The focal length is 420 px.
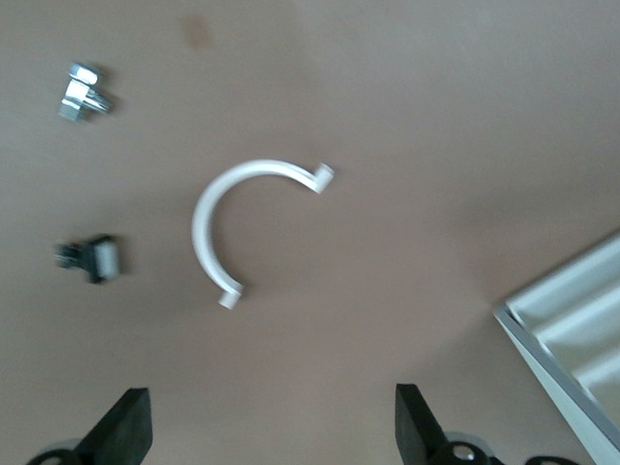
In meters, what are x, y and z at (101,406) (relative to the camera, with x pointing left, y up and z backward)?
(0.279, -0.233, -0.539)

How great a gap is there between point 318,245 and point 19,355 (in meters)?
0.41

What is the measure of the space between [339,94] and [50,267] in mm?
388

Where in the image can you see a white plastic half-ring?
(203, 225)

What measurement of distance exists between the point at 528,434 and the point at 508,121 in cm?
42.2

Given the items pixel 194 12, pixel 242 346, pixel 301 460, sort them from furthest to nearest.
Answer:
pixel 301 460, pixel 242 346, pixel 194 12

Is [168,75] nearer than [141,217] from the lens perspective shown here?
Yes

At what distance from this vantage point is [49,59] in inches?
16.37

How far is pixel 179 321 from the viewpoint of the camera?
19.87 inches

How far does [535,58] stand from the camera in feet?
1.40

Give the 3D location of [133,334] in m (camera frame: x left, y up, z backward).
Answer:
(0.221, -0.127, -0.508)

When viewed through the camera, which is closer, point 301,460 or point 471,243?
point 471,243

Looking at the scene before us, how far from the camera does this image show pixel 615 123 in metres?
0.45

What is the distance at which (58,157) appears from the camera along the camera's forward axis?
445mm

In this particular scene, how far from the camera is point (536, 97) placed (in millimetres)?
436

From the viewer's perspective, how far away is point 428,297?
19.73 inches

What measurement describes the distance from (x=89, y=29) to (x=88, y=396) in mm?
443

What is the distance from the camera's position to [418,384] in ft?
1.76
